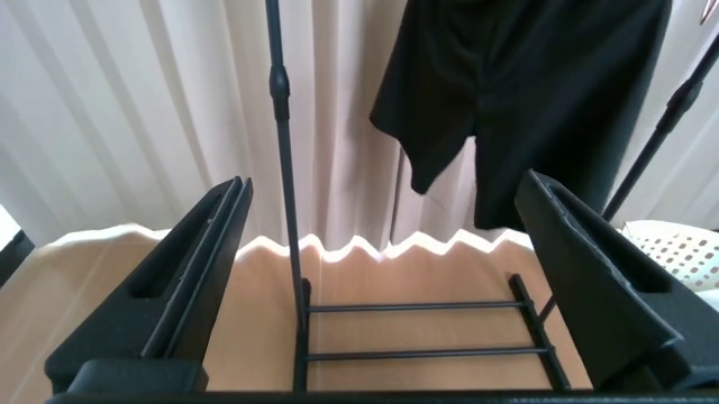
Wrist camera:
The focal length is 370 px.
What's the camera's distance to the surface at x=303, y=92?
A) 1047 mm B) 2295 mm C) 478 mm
A
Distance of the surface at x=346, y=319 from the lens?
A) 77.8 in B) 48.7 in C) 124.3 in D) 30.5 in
B
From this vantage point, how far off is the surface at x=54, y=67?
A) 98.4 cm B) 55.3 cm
A
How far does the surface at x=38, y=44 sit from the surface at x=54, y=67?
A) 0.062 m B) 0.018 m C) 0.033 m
A
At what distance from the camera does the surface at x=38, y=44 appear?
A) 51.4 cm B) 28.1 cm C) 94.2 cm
C
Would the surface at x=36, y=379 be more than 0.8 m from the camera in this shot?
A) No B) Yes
B
